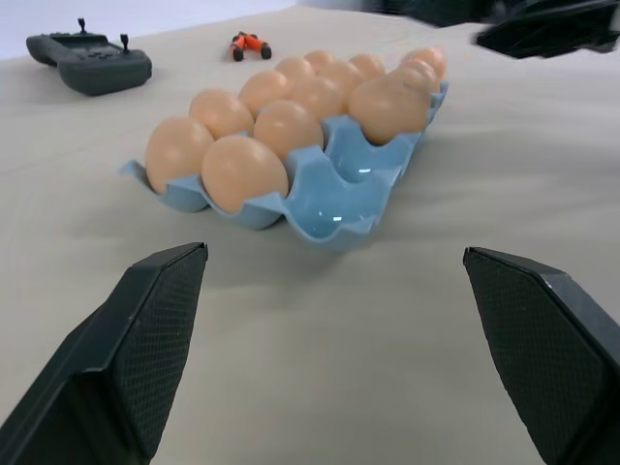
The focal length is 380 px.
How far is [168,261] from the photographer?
3.18 inches

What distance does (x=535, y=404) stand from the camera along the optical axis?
71mm

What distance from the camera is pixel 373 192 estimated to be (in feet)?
0.65

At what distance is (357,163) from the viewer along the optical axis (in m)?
0.24

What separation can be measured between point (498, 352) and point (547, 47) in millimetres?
194

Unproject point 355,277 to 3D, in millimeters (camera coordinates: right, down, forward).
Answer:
(22, 21, 182)

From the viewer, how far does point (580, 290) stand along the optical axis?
0.07 metres

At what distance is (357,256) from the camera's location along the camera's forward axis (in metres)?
0.20

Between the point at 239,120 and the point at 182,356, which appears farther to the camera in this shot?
the point at 239,120

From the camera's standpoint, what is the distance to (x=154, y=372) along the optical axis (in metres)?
0.07

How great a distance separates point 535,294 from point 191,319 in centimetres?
7.4

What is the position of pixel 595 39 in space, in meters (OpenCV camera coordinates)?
(0.152, -0.103, 0.199)

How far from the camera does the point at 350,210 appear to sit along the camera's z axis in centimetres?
20.4

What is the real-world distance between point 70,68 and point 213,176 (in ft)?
1.01

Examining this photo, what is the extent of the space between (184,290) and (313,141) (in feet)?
0.48

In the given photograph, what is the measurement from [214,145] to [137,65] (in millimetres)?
304

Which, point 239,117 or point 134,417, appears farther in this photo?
point 239,117

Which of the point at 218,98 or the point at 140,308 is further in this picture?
the point at 218,98

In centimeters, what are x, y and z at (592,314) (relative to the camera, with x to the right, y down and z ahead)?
(4.8, 1.4, 6.4)

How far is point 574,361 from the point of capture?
0.06m
